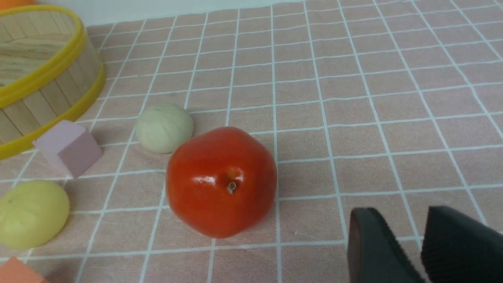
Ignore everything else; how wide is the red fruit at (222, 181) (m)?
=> 0.078 meters.
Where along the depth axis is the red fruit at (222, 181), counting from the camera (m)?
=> 0.227 meters.
